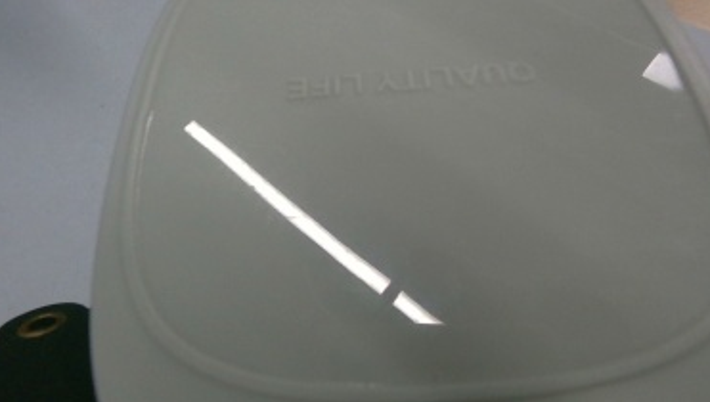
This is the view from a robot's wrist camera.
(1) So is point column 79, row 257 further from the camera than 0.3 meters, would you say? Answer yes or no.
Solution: no
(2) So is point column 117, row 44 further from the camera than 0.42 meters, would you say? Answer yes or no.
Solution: no
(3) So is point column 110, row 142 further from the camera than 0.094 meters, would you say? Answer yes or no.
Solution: yes
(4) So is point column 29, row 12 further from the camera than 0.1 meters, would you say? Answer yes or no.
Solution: yes
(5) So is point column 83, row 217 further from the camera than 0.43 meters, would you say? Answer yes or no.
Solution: no
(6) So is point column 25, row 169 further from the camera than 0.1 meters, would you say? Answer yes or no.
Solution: yes
